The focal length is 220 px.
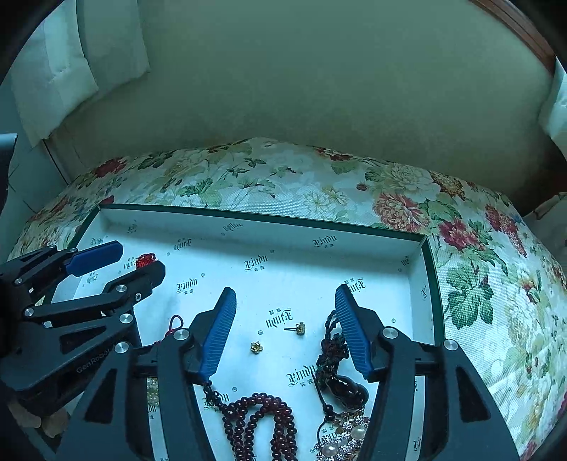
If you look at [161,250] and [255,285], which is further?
[161,250]

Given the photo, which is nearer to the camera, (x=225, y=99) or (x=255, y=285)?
(x=255, y=285)

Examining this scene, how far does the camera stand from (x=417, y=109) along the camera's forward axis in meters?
0.269

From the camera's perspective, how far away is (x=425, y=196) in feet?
0.804

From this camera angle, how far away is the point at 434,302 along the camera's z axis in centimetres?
11.3

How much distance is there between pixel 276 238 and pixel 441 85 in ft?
1.201

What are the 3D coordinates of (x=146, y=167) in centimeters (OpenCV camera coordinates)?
(-24.6, -12.2, 31.0)

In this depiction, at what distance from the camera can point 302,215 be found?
0.209 meters

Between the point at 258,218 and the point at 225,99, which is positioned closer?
the point at 258,218

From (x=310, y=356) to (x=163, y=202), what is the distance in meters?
0.226

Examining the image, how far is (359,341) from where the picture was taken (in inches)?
2.94

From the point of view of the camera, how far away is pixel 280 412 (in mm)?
94

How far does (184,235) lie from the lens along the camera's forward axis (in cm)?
18.4

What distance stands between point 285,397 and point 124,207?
22.0cm

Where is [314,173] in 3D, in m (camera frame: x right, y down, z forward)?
(0.034, -0.075, 0.246)

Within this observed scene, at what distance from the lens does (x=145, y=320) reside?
0.138 m
